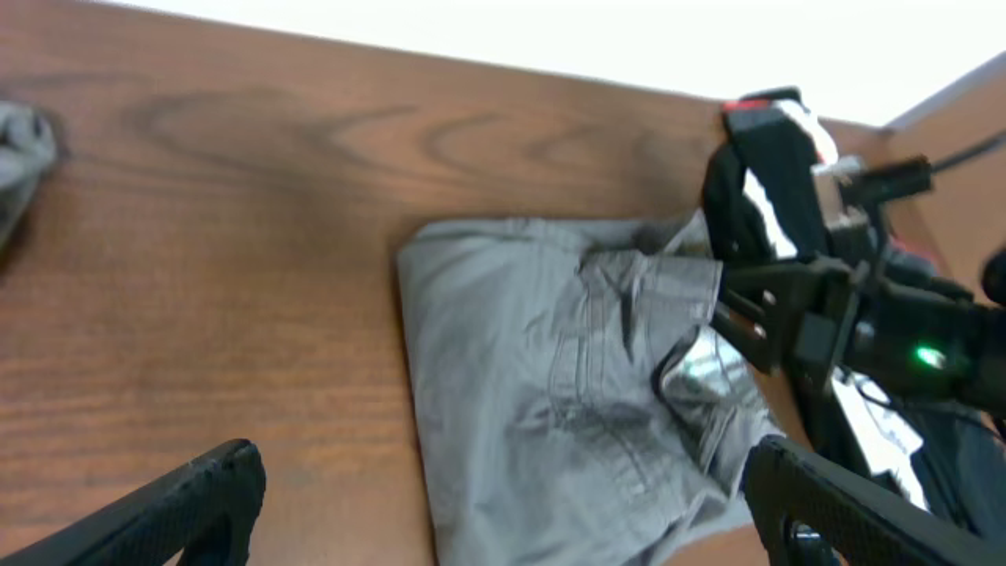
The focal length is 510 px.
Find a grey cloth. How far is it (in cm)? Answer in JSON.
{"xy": [591, 414], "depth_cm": 34.0}
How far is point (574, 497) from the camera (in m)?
0.295
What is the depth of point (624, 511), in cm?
29.5
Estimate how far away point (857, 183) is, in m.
0.278
